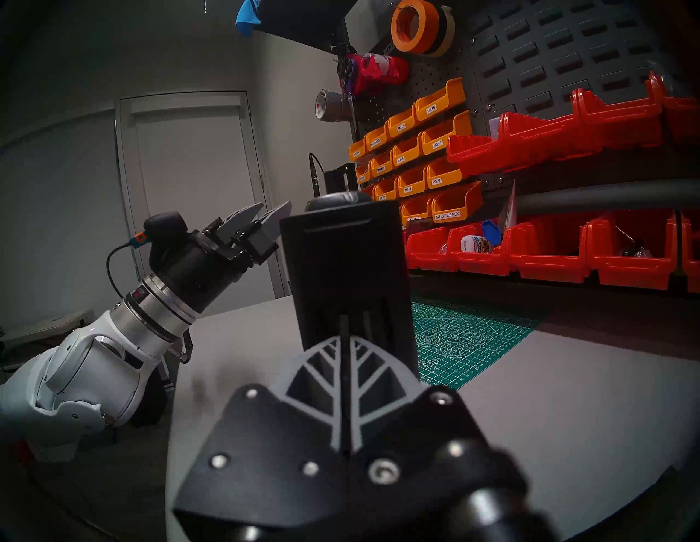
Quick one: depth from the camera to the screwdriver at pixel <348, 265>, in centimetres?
12.4 centimetres

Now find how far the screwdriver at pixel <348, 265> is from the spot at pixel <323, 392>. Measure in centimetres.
5.9 centimetres

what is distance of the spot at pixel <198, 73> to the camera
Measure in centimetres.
191.2 centimetres

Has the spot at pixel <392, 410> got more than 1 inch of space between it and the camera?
Yes

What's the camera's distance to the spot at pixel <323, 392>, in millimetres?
83 millimetres

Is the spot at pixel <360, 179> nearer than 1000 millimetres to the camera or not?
Yes

